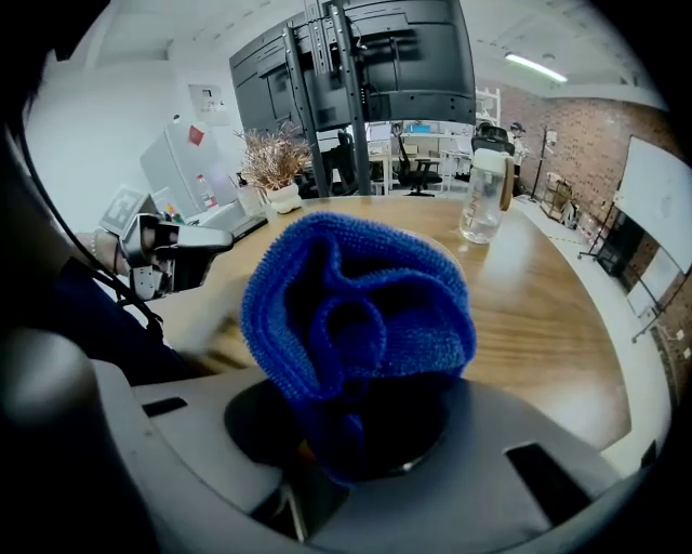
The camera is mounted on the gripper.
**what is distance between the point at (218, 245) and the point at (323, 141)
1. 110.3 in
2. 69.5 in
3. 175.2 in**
2

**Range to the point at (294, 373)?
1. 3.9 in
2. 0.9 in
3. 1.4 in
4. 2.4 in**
4

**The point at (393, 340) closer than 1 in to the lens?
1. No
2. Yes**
1

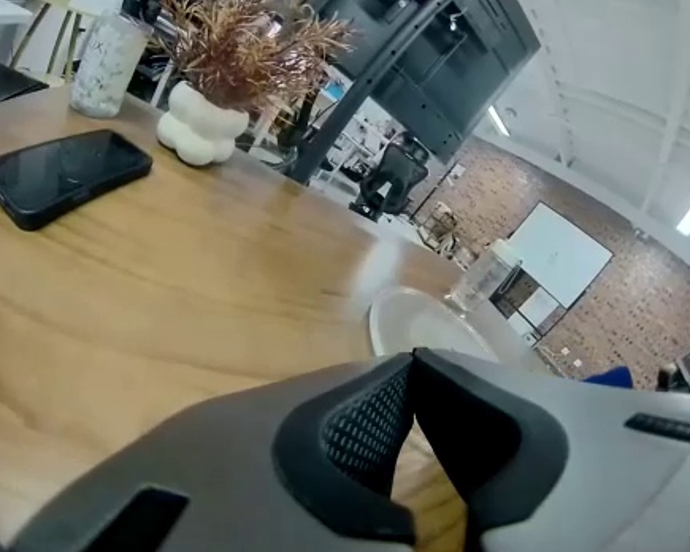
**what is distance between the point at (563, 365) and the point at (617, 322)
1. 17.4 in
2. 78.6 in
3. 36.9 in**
3

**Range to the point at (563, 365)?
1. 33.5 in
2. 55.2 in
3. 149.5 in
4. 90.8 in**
4

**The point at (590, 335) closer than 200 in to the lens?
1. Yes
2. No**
1

